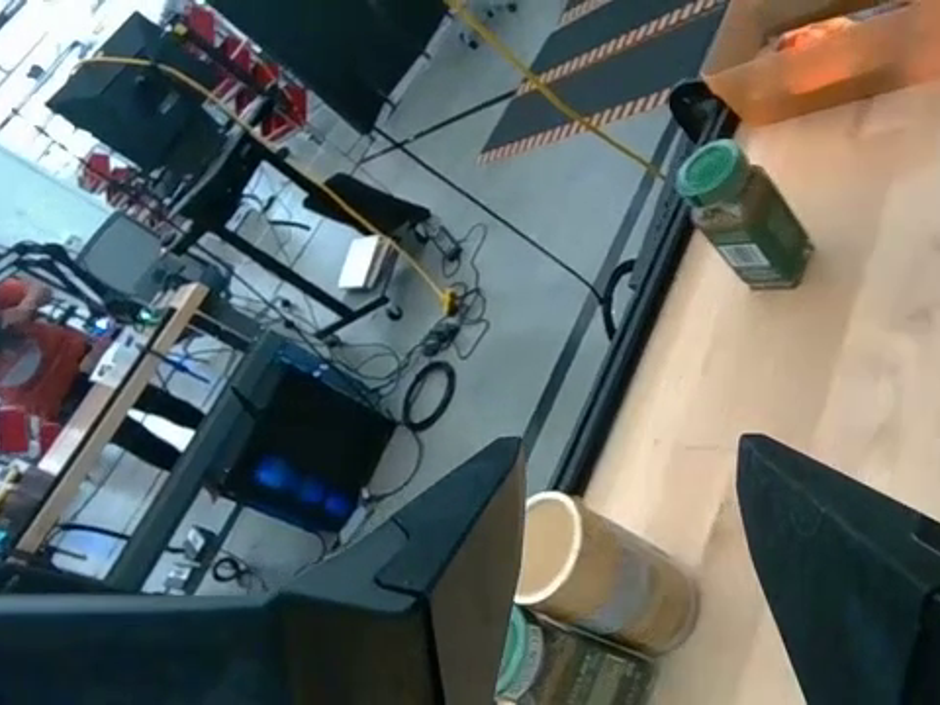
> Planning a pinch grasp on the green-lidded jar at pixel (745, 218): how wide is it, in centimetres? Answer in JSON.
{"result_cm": 5.1}
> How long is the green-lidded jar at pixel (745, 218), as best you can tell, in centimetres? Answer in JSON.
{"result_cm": 11.2}
